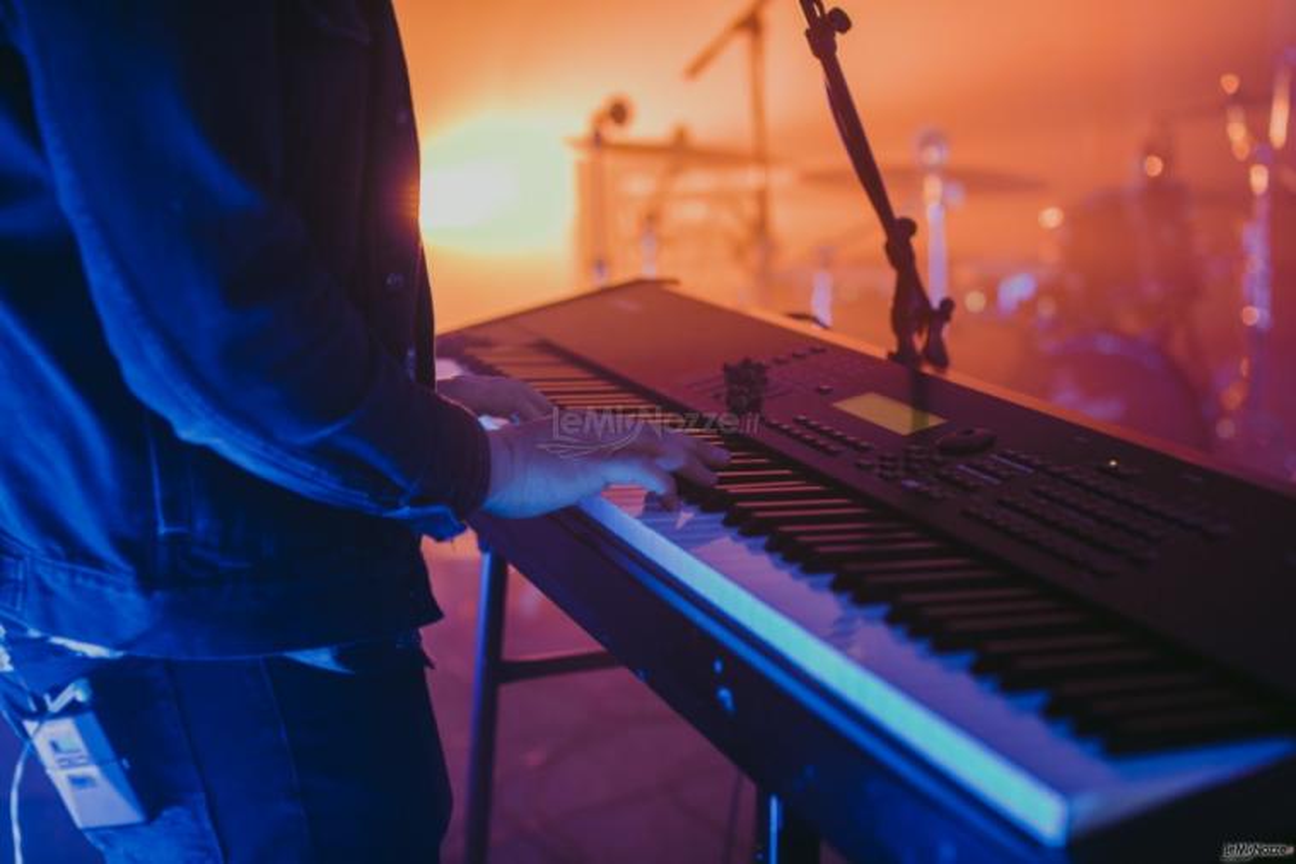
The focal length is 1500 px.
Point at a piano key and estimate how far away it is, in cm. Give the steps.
Pixel: (1076, 666)
Edges: (996, 675), (1168, 658)
Apparent size = √((1168 - 996)² + (675 - 658)²) = 173 px
Actual size ≈ 9.0 cm
Distance = focal length · actual size / apparent size = 1500 · 9.0 / 173 = 78.0 cm
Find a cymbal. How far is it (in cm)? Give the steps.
Pixel: (917, 176)
Edges: (799, 175), (1047, 185)
Apparent size = √((1047 - 799)² + (185 - 175)²) = 248 px
Actual size ≈ 40.5 cm
Distance = focal length · actual size / apparent size = 1500 · 40.5 / 248 = 245.0 cm
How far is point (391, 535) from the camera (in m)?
0.89
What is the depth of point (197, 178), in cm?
77.9
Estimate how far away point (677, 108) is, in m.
2.75
